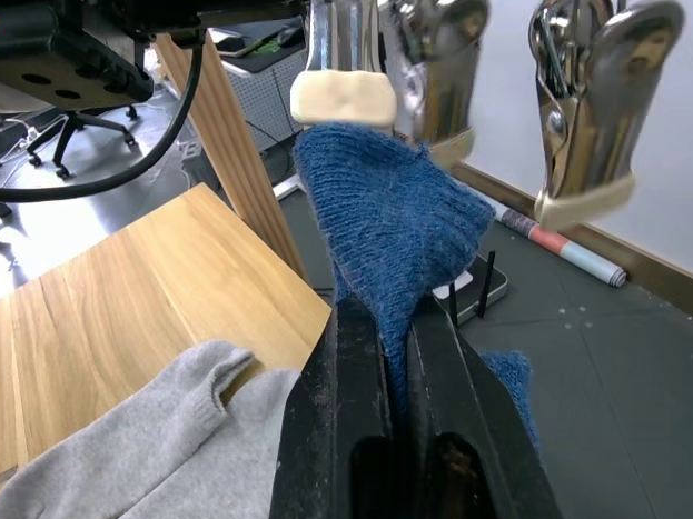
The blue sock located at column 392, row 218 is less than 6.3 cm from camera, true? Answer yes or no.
No

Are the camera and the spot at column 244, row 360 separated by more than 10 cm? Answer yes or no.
Yes

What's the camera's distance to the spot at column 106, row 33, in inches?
Roughly 4.2 in

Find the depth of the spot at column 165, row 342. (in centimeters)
Roughly 37.5 cm

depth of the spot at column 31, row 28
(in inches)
Roughly 3.6 in

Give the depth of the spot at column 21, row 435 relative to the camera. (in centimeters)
Roughly 34.5 cm

